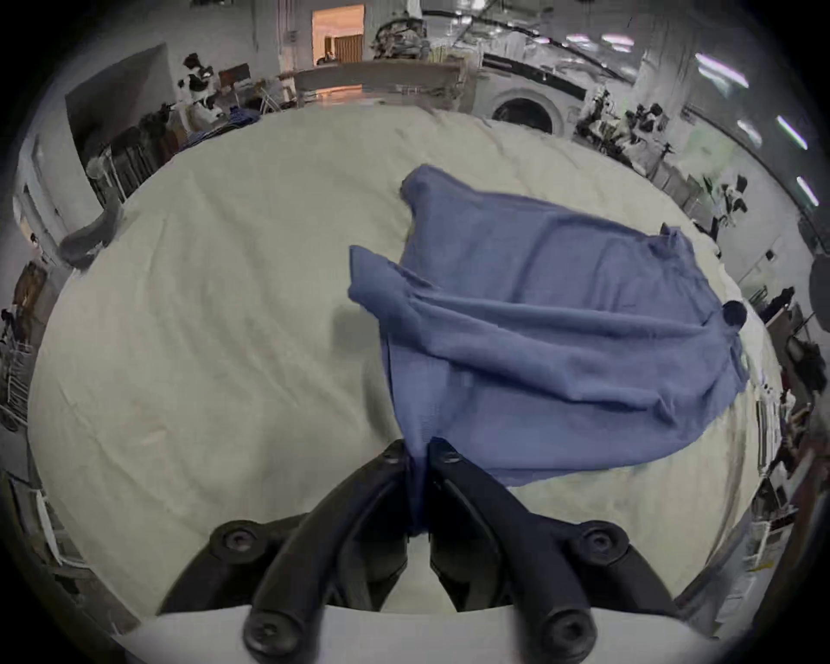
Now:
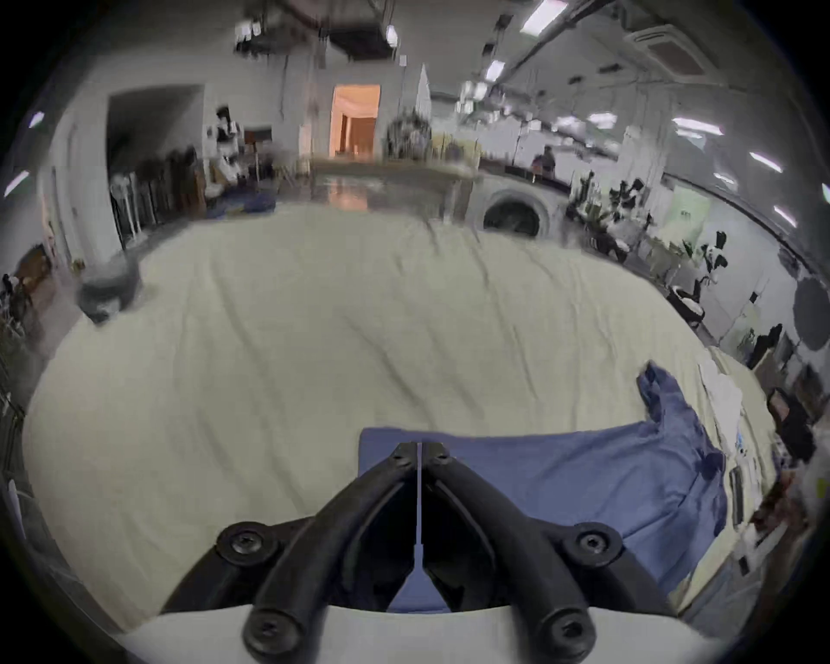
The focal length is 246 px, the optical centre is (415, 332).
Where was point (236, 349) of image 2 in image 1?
[216, 226]
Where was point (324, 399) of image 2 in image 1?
[317, 248]
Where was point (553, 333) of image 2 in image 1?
[583, 203]
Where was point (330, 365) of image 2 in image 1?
[326, 215]
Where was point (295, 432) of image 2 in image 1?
[280, 289]
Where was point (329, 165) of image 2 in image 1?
[314, 72]
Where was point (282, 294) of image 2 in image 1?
[269, 170]
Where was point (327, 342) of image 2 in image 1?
[322, 196]
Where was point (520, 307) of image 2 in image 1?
[543, 176]
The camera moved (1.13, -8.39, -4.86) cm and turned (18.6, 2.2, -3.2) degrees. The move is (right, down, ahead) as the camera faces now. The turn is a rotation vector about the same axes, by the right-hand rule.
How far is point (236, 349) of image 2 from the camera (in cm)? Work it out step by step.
In image 1: (216, 226)
Lens distortion: too large to triangulate
Estimated depth: about 26.5 cm
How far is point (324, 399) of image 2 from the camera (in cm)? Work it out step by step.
In image 1: (317, 248)
Lens distortion: too large to triangulate
Estimated depth: about 24.7 cm
